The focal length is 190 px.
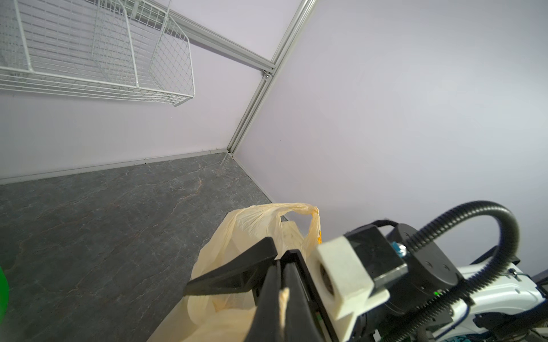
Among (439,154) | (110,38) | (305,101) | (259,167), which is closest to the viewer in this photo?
(110,38)

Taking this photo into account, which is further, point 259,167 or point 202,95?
point 259,167

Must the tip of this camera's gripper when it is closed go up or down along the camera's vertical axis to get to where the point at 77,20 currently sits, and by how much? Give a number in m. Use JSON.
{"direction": "up", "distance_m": 0.286}

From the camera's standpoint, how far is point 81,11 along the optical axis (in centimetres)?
32.6

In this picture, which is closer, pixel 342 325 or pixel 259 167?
pixel 342 325

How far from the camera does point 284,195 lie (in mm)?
862

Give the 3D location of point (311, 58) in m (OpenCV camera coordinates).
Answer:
(0.130, -0.385, 0.723)

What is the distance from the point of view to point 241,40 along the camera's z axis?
0.59 m

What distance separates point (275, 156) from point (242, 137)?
191mm

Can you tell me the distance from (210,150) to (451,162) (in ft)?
2.77

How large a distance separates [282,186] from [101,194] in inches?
23.63

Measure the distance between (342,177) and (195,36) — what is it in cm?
61.9

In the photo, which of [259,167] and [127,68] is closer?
[127,68]

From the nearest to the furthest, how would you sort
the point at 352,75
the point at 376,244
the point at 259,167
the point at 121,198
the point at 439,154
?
the point at 376,244
the point at 121,198
the point at 439,154
the point at 352,75
the point at 259,167

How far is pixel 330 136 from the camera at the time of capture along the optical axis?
733 mm

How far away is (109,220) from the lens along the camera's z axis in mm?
433

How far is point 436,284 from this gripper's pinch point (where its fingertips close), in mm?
140

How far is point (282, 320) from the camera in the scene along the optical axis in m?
0.06

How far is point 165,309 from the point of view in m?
0.38

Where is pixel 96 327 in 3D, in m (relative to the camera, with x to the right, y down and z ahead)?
(-0.298, 0.245, 0.316)

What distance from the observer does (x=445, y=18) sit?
1.766 ft

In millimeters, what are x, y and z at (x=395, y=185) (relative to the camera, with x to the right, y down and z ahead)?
(403, 54, 656)

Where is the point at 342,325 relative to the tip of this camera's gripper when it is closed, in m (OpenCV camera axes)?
(0.045, 0.050, 0.038)

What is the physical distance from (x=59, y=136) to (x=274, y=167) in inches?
25.55

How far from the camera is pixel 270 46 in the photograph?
709mm

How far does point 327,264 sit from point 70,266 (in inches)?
19.05

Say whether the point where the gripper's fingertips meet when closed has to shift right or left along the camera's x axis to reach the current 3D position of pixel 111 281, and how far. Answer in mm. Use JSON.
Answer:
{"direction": "left", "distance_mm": 314}
